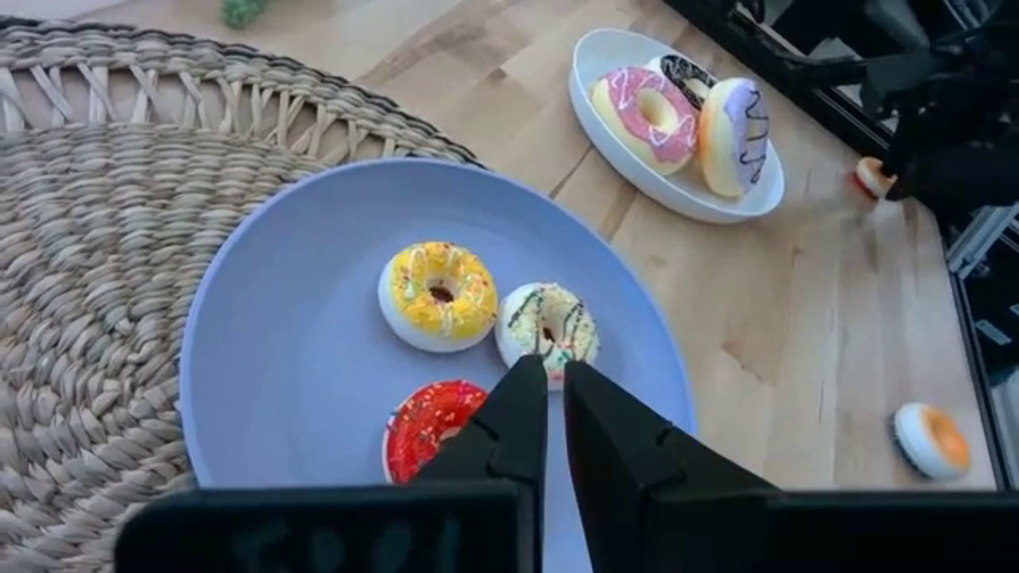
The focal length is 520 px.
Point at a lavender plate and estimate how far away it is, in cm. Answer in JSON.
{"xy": [298, 366], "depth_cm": 18.5}
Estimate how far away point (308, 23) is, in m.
0.30
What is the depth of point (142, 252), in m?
0.19
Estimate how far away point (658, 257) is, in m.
0.32
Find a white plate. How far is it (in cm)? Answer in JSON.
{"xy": [610, 50], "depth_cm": 42.0}
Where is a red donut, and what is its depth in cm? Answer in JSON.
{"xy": [440, 406], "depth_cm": 17.9}
